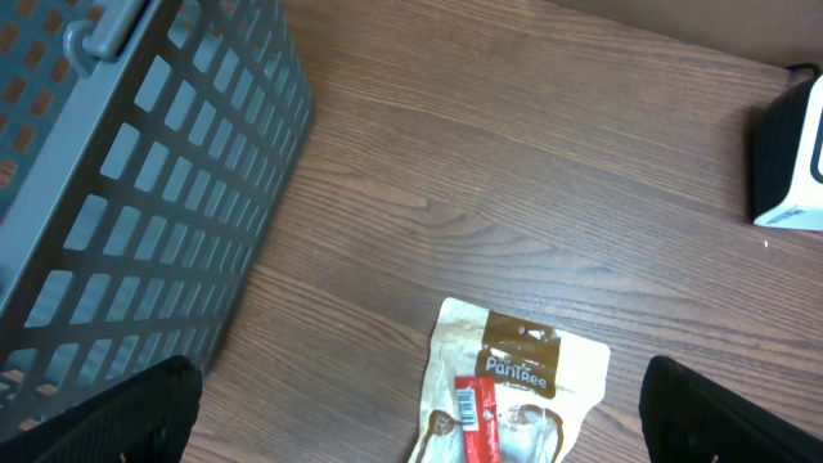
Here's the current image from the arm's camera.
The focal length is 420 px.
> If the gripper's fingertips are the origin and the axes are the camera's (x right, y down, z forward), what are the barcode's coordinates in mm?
(47, 112, 259)
